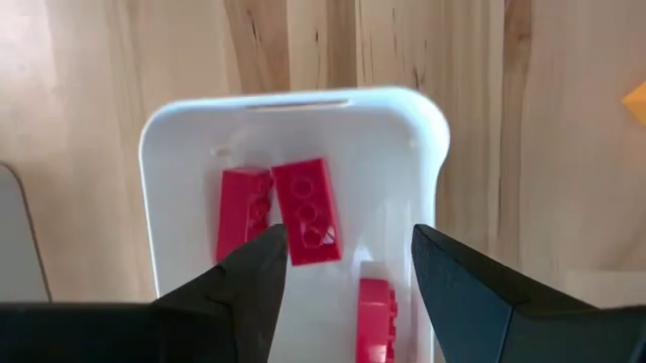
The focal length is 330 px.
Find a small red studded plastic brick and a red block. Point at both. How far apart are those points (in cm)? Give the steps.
Small red studded plastic brick: at (378, 303), depth ≈ 19.9 cm
Red block: at (301, 177), depth ≈ 20.1 cm
Offset across the image ≈ 9.0 cm
Depth offset = 20.1 - 19.9 = 0.2 cm
Straight-line distance = √(offset across the image² + depth offset²) = √(9.0² + 0.2²) = 9.0 cm
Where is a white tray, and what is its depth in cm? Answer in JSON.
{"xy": [375, 129], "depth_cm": 21.4}
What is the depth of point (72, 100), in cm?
24.3
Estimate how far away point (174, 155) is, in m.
0.17
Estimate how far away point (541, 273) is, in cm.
21.7
